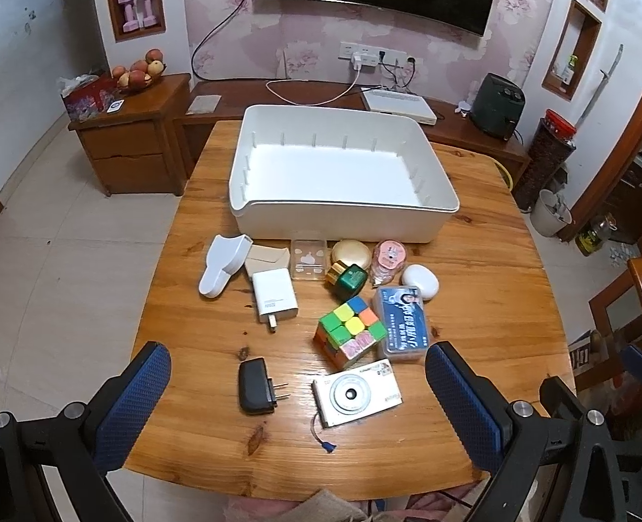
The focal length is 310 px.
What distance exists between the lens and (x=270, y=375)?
1.041 ft

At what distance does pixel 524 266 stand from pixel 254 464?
51.2cm

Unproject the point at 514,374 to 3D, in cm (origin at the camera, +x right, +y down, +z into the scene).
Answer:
(27.7, 15.8, 34.6)

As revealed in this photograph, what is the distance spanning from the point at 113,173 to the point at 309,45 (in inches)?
43.23

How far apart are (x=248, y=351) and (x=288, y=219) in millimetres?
166

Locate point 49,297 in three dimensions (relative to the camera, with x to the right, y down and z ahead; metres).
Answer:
(-1.158, 0.162, 0.913)

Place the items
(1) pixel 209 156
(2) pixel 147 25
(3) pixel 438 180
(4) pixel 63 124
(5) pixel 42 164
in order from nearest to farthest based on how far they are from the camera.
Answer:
1. (3) pixel 438 180
2. (1) pixel 209 156
3. (2) pixel 147 25
4. (5) pixel 42 164
5. (4) pixel 63 124

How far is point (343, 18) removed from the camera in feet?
3.43

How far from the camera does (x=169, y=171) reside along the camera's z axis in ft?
3.83

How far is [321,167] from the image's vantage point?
20.25 inches

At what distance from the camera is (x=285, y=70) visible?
1.27 metres

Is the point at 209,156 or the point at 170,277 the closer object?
the point at 170,277

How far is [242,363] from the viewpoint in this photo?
302 millimetres

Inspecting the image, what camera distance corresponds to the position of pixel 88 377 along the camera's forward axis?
2.594ft

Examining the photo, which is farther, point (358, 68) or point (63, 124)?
point (63, 124)

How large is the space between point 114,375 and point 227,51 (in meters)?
1.47

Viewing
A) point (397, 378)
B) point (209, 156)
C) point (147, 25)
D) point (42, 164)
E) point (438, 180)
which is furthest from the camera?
point (42, 164)

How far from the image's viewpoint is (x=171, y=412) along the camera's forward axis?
27.5cm

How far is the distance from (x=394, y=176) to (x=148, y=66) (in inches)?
45.78

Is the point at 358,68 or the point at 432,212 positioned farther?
the point at 358,68

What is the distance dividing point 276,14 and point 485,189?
117.4 cm

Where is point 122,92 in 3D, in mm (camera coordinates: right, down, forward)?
(-846, -737, 965)

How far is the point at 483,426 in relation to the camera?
0.07 metres
